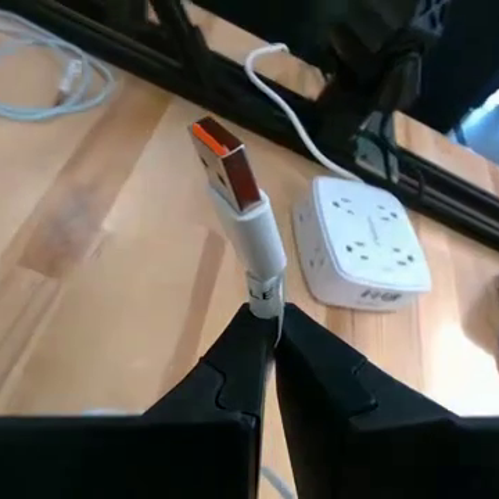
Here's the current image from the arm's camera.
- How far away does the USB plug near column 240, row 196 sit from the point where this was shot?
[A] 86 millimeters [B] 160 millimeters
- [A] 86 millimeters
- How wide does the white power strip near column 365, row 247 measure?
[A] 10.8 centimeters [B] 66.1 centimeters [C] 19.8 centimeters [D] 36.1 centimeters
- [A] 10.8 centimeters
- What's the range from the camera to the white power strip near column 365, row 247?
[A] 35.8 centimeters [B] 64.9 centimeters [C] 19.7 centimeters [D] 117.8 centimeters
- [A] 35.8 centimeters
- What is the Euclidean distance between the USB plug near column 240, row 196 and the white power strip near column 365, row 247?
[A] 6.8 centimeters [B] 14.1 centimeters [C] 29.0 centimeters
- [C] 29.0 centimeters
